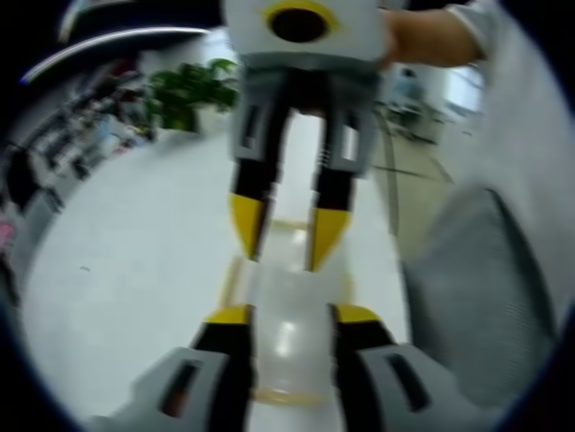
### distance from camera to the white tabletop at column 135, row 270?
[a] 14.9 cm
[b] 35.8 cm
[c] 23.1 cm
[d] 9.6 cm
c

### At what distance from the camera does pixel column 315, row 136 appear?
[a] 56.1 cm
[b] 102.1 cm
a

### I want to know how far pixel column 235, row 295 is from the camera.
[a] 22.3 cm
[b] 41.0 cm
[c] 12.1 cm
a

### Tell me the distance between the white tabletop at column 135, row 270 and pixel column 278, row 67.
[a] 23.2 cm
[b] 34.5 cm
b

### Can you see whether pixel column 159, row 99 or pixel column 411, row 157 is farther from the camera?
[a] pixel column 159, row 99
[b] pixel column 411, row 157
b

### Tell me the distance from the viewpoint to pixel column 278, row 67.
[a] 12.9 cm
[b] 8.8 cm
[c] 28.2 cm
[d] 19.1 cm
b

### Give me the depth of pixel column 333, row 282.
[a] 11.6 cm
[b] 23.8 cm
b

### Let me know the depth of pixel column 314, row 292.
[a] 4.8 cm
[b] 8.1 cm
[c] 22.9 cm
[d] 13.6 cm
c

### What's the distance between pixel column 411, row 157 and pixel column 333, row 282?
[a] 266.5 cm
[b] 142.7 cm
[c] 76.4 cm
a

